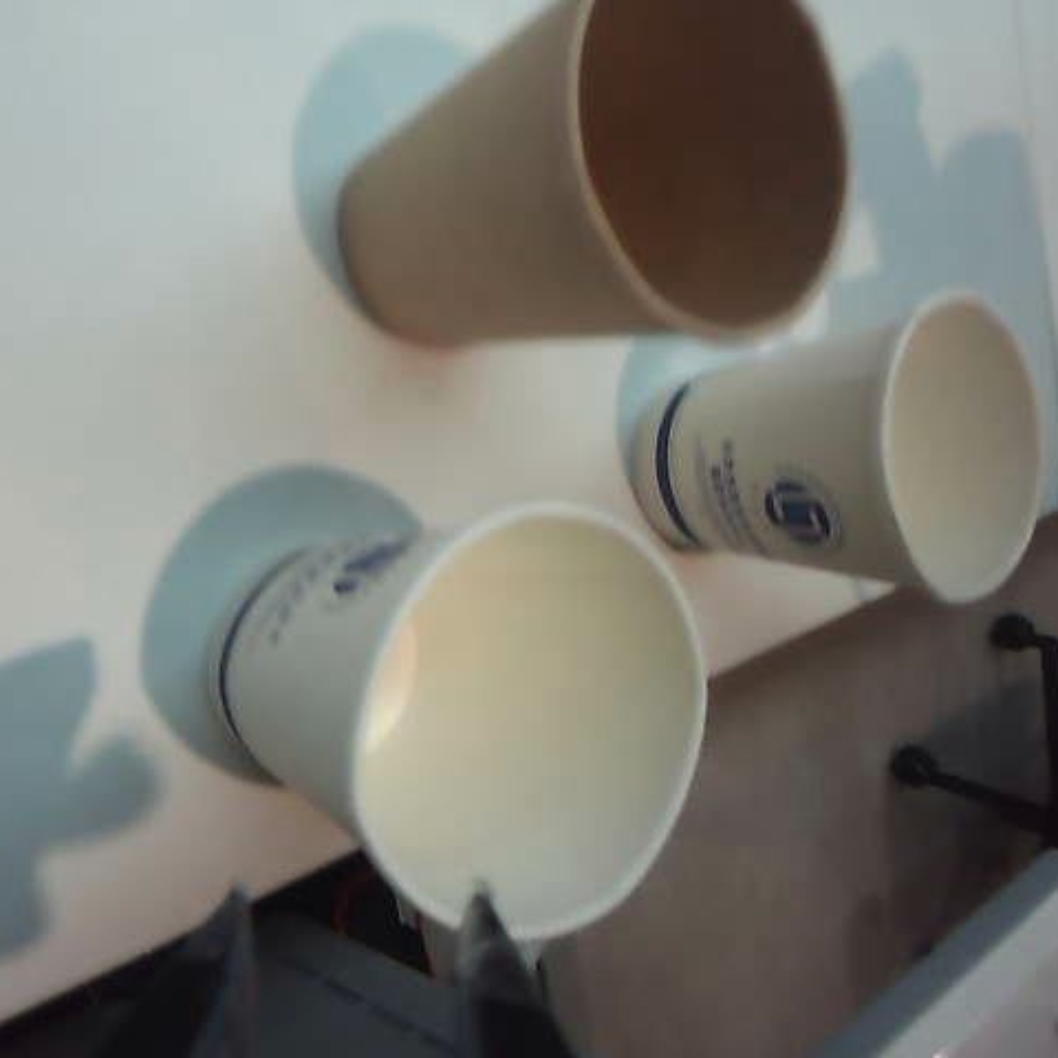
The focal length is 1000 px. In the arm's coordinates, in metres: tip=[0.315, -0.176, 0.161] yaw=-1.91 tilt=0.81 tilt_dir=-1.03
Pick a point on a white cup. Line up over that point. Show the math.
White cup: at (483, 693)
Going straight down, the gripper lands at: (49, 761)
Offset right in the image ≈ 0.083 m
Offset up in the image ≈ 0.013 m
Image right, in the arm's axes = (cos(yaw), sin(yaw)) = (cos(-1.91), sin(-1.91)) = (-0.333, -0.943)
Image up, in the arm's axes = (-sin(yaw), cos(yaw)) = (0.943, -0.333)
Move = offset right × image right + offset up × image up = 0.083 × (-0.333, -0.943) + 0.013 × (0.943, -0.333) = (-0.015, -0.083) m
New position = tip + move = (0.315, -0.176) + (-0.015, -0.083) = (0.300, -0.259) m
Length of the move = √((-0.015)² + (-0.083)²) = 0.084 m
Lined up already (within 0.02 m)? 0.084 ≥ 0.02, so no
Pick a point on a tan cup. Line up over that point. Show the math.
Tan cup: at (635, 170)
Going straight down, the gripper lands at: (49, 761)
Offset right in the image ≈ 0.100 m
Offset up in the image ≈ 0.129 m
Image right, in the arm's axes = (cos(yaw), sin(yaw)) = (cos(-1.91), sin(-1.91)) = (-0.333, -0.943)
Image up, in the arm's axes = (-sin(yaw), cos(yaw)) = (0.943, -0.333)
Move = offset right × image right + offset up × image up = 0.100 × (-0.333, -0.943) + 0.129 × (0.943, -0.333) = (0.088, -0.137) m
New position = tip + move = (0.315, -0.176) + (0.088, -0.137) = (0.403, -0.313) m
Length of the move = √(0.088² + (-0.137)²) = 0.163 m
Lined up already (within 0.02 m)? 0.163 ≥ 0.02, so no
